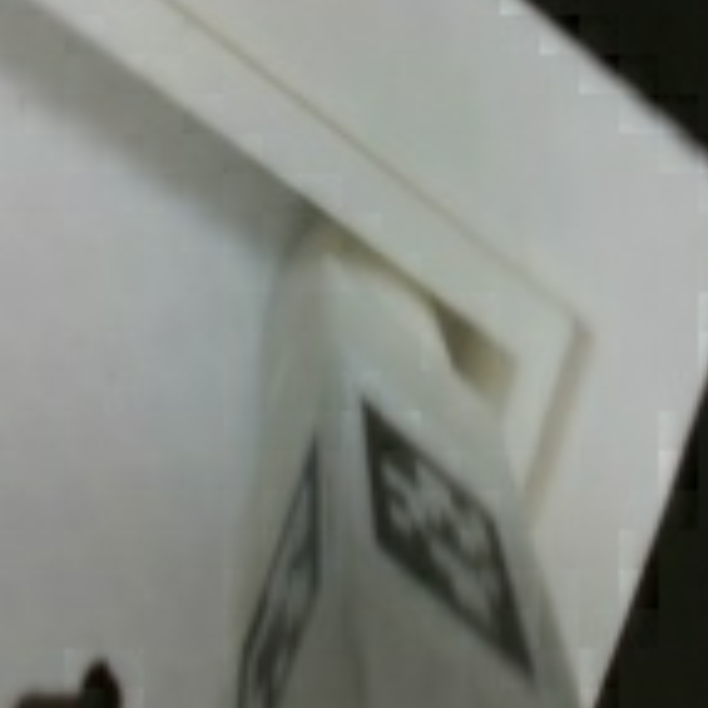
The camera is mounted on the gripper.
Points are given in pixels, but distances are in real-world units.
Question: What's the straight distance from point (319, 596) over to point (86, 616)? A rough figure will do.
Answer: 95 mm

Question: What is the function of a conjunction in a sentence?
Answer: A conjunction joins words, phrases or clauses together.

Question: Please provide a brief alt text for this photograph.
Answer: Blurry pale object with dark-patterned markers

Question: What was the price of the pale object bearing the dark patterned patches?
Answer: The photo cannot show its price.

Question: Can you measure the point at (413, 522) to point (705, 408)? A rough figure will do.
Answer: 101 mm

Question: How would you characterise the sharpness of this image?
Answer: The image is blurry and low in detail, with visible compression artefacts.

